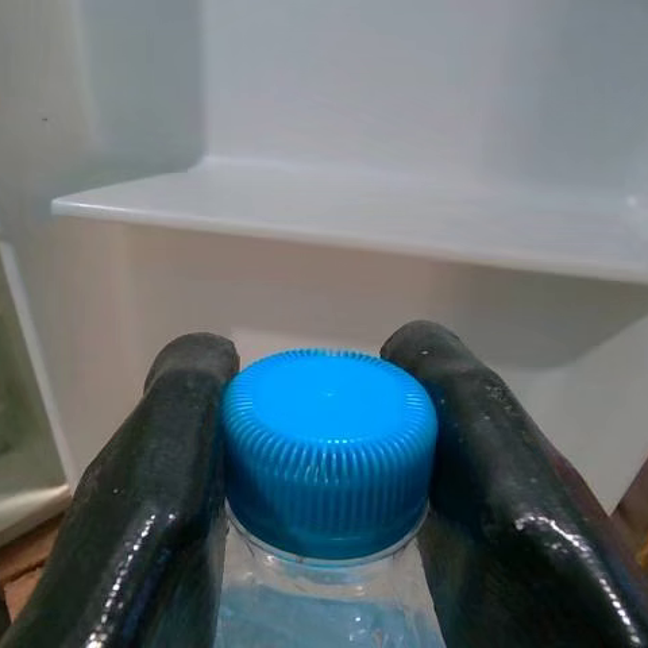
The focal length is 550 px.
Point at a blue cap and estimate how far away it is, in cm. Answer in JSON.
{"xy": [332, 428], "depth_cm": 6.9}
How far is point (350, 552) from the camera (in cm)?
6.9
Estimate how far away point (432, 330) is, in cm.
9.2
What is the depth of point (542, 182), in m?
0.27
